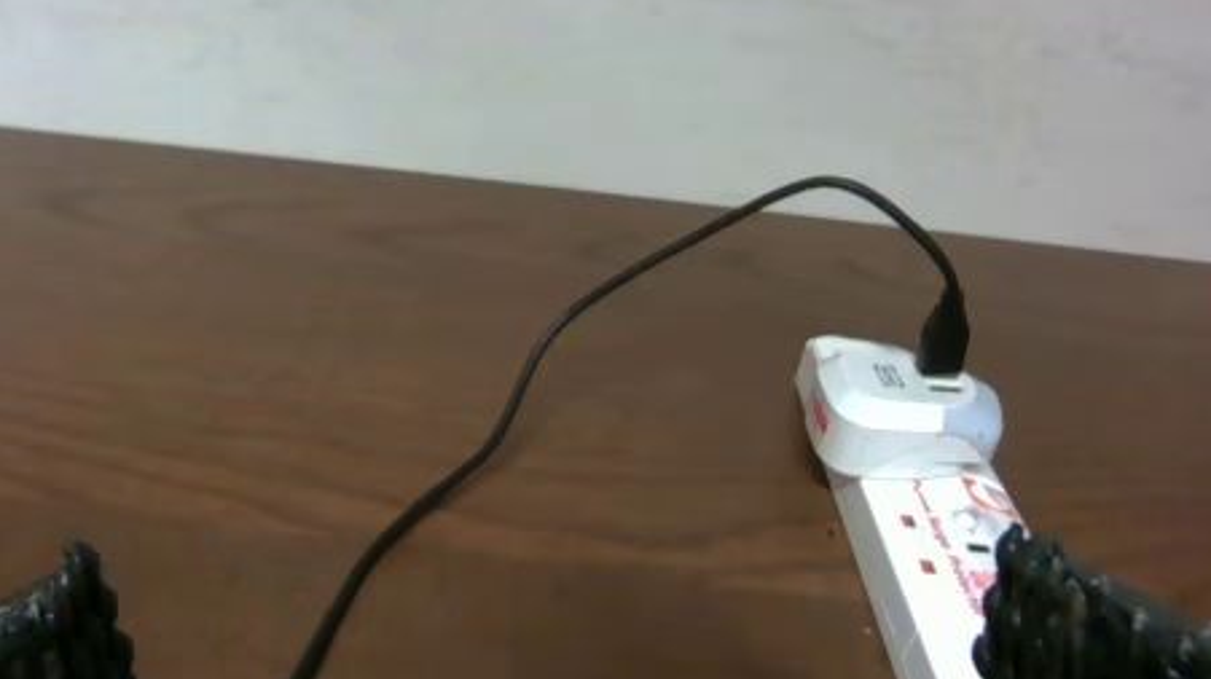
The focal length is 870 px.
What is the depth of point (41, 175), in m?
0.574
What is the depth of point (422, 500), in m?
0.340
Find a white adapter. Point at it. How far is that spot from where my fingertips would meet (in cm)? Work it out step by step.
Where the fingertips would meet: at (537, 643), depth ≈ 9.5 cm
White adapter: at (903, 425), depth ≈ 32.4 cm
Ahead = object depth - fingertip depth = 32.4 - 9.5 = 22.9 cm
Right of the fingertips ≈ 13.6 cm
Down from the fingertips ≈ 0.3 cm
Total distance = sqrt(ahead^2 + right^2 + down^2) = sqrt(22.9^2 + 13.6^2 + 0.3^2) = 26.6 cm
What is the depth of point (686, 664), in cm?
28.7
